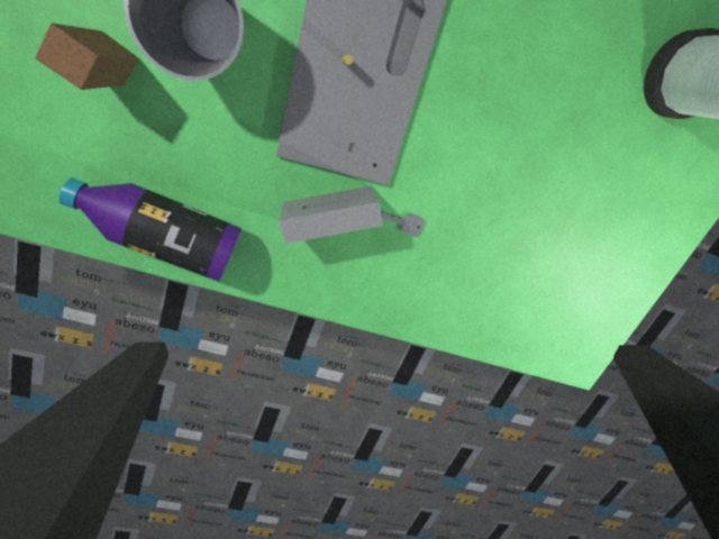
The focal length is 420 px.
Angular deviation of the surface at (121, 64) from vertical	0 degrees
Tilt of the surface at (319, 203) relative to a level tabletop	90 degrees
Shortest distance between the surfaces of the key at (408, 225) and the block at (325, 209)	11 mm
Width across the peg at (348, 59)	8 mm
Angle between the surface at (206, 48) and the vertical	90 degrees
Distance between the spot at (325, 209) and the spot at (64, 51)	251 mm
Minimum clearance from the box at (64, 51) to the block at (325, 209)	195 mm
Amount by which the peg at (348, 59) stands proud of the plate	36 mm
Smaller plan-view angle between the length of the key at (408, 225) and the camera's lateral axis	21 degrees
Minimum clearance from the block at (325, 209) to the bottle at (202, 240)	49 mm
